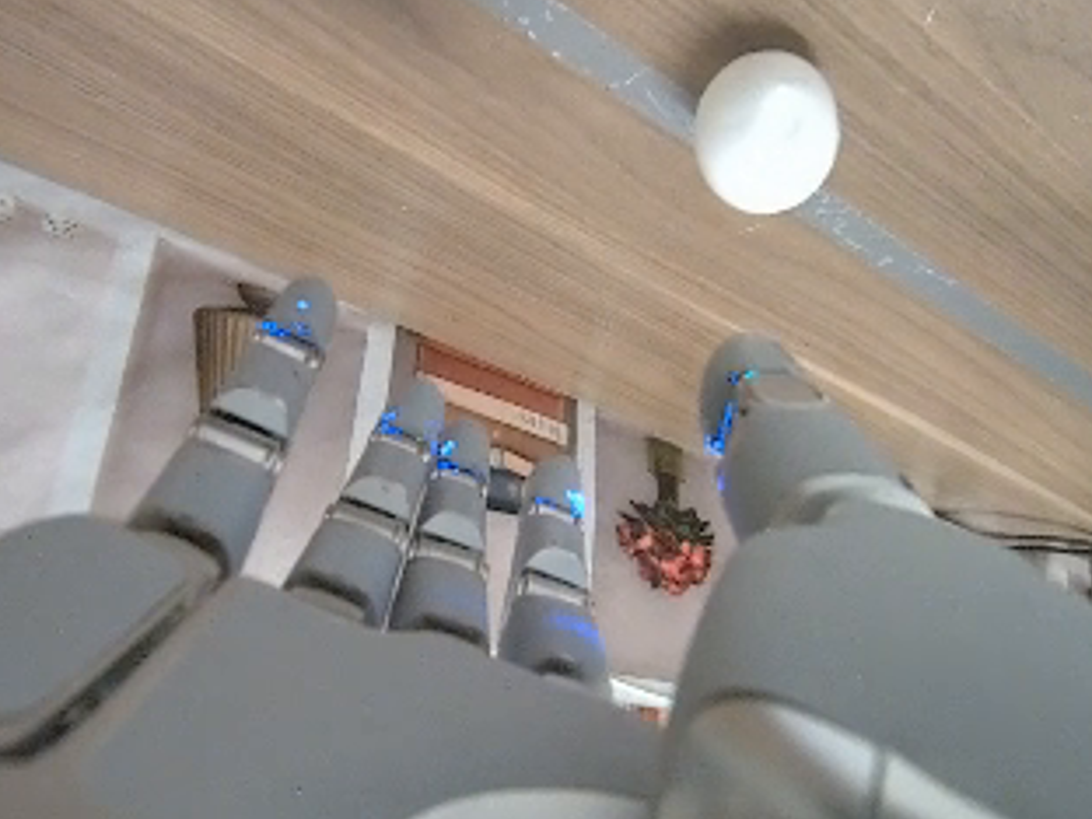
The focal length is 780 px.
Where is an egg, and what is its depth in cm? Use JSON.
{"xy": [768, 131], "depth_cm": 24.0}
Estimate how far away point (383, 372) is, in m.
0.502
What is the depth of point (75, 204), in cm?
42.3
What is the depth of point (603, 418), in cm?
59.7
